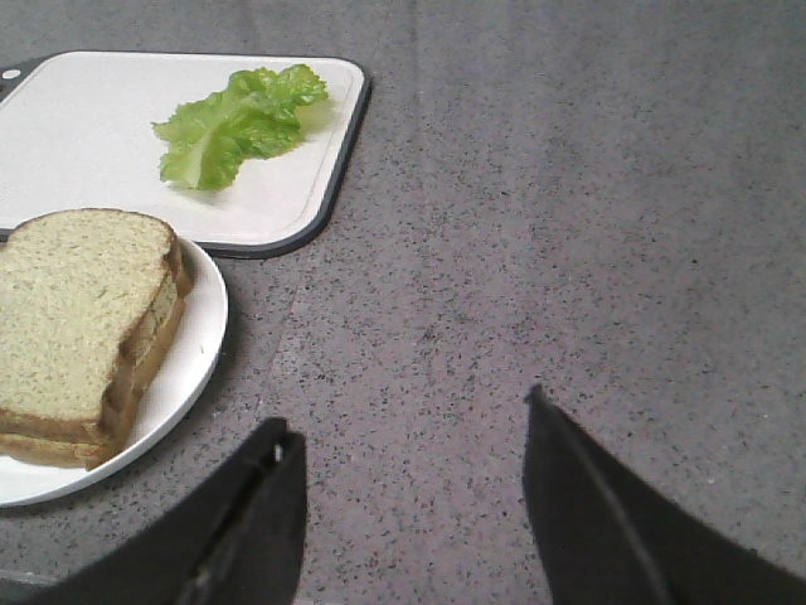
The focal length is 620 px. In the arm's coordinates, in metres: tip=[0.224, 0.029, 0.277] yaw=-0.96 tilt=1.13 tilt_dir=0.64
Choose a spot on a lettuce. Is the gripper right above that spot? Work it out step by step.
Lettuce: pixel (247, 120)
Where the gripper would land: below the picture
Error right in the picture ≈ -0.123 m
Error up in the picture ≈ 0.353 m
Picture right, in the arm's axes = (cos(yaw), sin(yaw)) = (cos(-0.96), sin(-0.96)) = (0.574, -0.819)
Picture up, in the arm's axes = (-sin(yaw), cos(yaw)) = (0.819, 0.574)
Move = error right × picture right + error up × picture up = -0.123 × (0.574, -0.819) + 0.353 × (0.819, 0.574) = (0.219, 0.303) m
Target = tip + move = (0.224, 0.029) + (0.219, 0.303) = (0.443, 0.332) m
Distance to move = √(0.219² + 0.303²) = 0.374 m
Lined up (within 0.02 m)? 0.374 ≥ 0.02, so no
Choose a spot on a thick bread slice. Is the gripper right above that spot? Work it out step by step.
Thick bread slice: pixel (93, 280)
Where the gripper would land: below the picture
Error right in the picture ≈ -0.174 m
Error up in the picture ≈ 0.178 m
Picture right, in the arm's axes = (cos(yaw), sin(yaw)) = (cos(-0.96), sin(-0.96)) = (0.574, -0.819)
Picture up, in the arm's axes = (-sin(yaw), cos(yaw)) = (0.819, 0.574)
Move = error right × picture right + error up × picture up = -0.174 × (0.574, -0.819) + 0.178 × (0.819, 0.574) = (0.046, 0.245) m
Target = tip + move = (0.224, 0.029) + (0.046, 0.245) = (0.270, 0.274) m
Distance to move = √(0.046² + 0.245²) = 0.249 m
Lined up (within 0.02 m)? 0.249 ≥ 0.02, so no
